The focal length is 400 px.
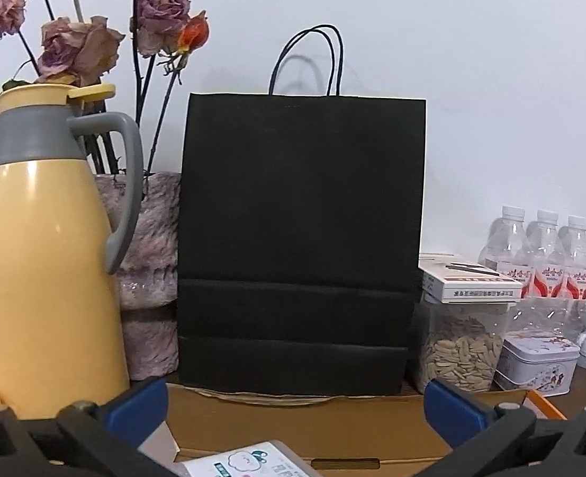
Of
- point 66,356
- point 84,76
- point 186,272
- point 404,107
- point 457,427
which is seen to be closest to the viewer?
point 457,427

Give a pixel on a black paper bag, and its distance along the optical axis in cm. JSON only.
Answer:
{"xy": [302, 245], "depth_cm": 40.4}

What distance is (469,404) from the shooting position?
0.334 feet

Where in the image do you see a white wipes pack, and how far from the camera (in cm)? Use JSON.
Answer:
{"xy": [254, 470], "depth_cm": 18.3}

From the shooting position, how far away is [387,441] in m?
0.288

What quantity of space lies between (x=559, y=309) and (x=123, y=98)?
68.3cm

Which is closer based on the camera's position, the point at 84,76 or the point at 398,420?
the point at 398,420

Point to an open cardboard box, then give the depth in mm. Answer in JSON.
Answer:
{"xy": [297, 427], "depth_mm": 287}

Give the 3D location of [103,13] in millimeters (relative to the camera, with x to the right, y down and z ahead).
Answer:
(-281, -348, 473)

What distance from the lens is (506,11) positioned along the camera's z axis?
0.464 metres

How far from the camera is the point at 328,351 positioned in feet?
1.343

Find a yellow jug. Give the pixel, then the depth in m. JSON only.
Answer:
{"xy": [43, 276], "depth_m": 0.247}

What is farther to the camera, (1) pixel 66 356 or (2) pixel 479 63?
(2) pixel 479 63

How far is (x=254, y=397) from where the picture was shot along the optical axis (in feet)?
0.934

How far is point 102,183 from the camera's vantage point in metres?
0.375

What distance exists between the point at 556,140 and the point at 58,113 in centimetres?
62.5

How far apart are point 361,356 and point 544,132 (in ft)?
1.404

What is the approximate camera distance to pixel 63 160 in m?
0.268

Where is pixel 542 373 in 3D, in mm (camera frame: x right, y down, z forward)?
(302, 153, 385)

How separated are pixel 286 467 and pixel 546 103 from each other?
59.0cm

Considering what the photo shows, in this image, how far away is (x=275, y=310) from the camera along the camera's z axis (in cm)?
41.0
